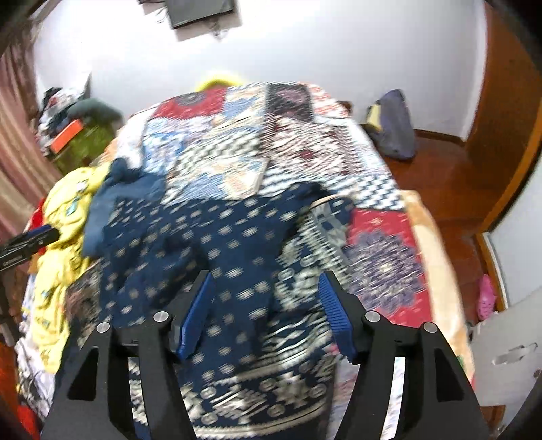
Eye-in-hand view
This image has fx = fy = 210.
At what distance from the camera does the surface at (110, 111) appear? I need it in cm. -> about 107.6 centimeters
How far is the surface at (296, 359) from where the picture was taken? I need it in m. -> about 0.165 meters
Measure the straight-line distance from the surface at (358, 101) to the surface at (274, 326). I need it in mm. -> about 1482 millimeters
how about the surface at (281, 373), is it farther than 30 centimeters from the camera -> no
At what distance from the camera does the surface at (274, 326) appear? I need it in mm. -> about 195 millimeters
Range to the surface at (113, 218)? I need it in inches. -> about 14.1 inches
